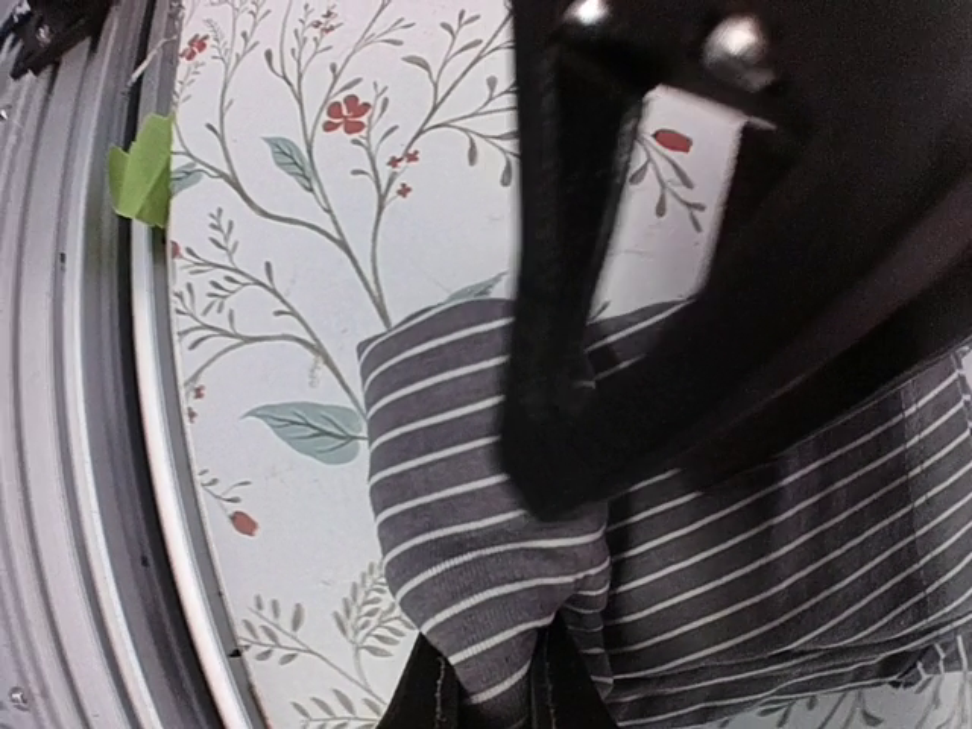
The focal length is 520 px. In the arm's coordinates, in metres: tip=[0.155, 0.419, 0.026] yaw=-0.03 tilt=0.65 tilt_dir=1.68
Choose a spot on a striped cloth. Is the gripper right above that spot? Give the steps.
Striped cloth: at (801, 577)
Where the gripper would land: (503, 602)
Offset right in the image ≈ 0.069 m
Offset up in the image ≈ 0.002 m
Image right, in the arm's axes = (cos(yaw), sin(yaw)) = (cos(-0.03), sin(-0.03)) = (1.000, -0.030)
Image up, in the arm's axes = (-sin(yaw), cos(yaw)) = (0.030, 1.000)
Move = offset right × image right + offset up × image up = 0.069 × (1.000, -0.030) + 0.002 × (0.030, 1.000) = (0.069, 0.000) m
Target = tip + move = (0.155, 0.419) + (0.069, 0.000) = (0.224, 0.419) m
Distance to move = √(0.069² + 0.000²) = 0.069 m
Lined up (within 0.02 m)? 0.069 ≥ 0.02, so no
